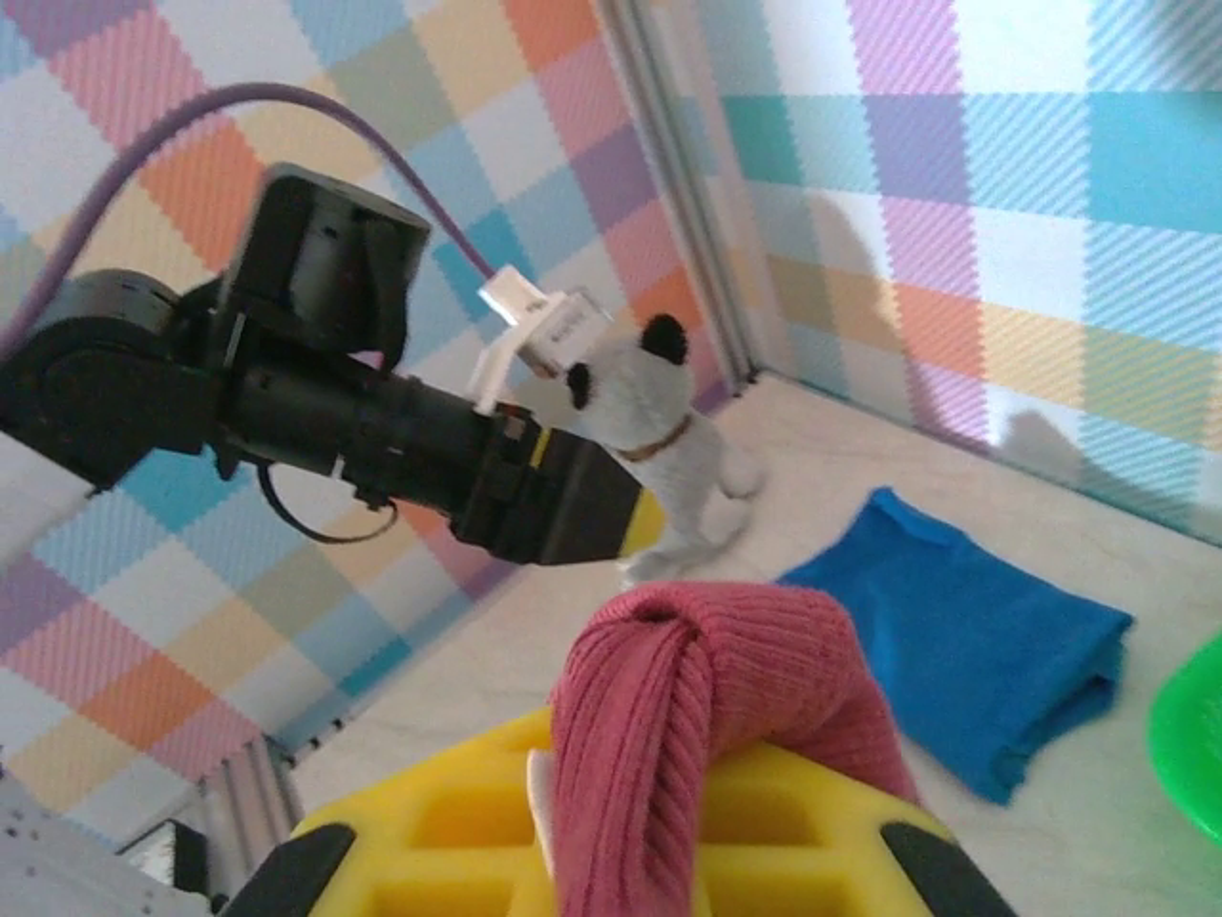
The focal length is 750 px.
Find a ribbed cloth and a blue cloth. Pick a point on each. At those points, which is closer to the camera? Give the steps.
Ribbed cloth: at (684, 673), depth ≈ 6.9 cm
Blue cloth: at (990, 660), depth ≈ 54.3 cm
Comparison: 6.9 < 54.3
Answer: ribbed cloth
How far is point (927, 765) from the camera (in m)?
0.538
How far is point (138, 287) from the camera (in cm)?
31.5
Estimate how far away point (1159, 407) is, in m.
0.556
